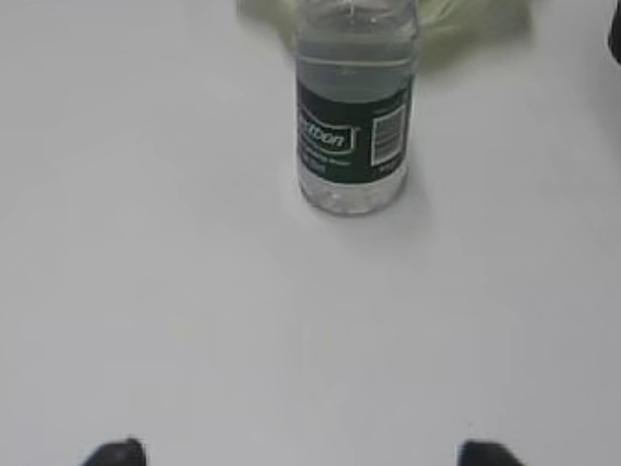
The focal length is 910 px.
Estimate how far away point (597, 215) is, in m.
0.478
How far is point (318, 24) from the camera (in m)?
0.407
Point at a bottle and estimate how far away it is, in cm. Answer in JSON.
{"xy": [357, 4], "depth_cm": 39.9}
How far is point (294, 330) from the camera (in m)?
0.432
